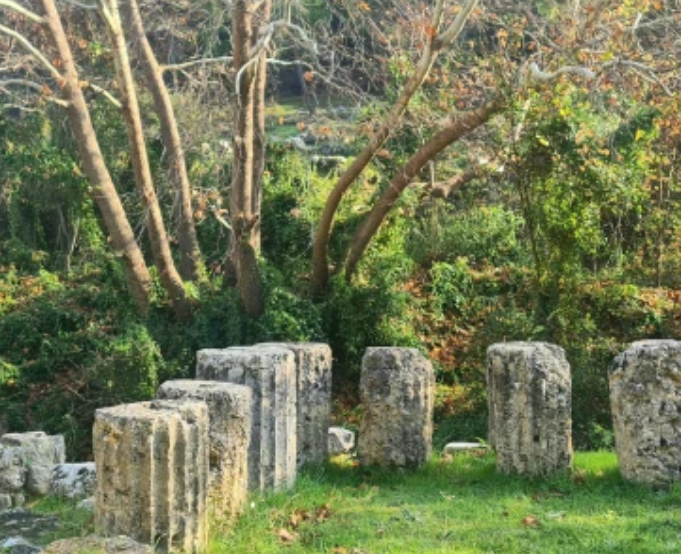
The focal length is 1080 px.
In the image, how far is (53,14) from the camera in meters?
13.3

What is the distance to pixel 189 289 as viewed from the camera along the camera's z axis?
47.6ft

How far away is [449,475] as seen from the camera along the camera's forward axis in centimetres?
913

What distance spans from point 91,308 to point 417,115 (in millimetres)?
6951

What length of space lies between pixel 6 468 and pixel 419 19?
7.13 meters

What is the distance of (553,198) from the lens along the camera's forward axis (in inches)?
465

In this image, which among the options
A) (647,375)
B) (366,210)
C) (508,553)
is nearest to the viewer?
(508,553)

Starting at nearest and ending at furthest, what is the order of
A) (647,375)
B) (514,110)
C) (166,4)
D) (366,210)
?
1. (647,375)
2. (514,110)
3. (366,210)
4. (166,4)

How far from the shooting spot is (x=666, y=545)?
6.48m

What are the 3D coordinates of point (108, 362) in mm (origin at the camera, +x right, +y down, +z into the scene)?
(-3064, 1132, 14346)

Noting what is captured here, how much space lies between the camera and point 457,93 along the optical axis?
1373 cm

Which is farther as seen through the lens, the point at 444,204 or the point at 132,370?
the point at 444,204

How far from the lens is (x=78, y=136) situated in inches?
536

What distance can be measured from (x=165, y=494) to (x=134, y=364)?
24.5 ft

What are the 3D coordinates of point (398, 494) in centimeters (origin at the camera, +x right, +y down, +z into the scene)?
(46, 170, 846)

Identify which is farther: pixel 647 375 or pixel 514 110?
pixel 514 110

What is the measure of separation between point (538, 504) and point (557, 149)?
15.9ft

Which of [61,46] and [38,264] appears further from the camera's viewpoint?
[38,264]

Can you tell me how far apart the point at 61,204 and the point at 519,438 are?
1381 centimetres

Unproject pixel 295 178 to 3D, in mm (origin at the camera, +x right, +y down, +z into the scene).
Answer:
(-678, -1491, 16221)

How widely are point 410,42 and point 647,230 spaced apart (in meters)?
4.06

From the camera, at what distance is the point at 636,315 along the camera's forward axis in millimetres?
12835

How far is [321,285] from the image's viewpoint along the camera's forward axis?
47.4 feet
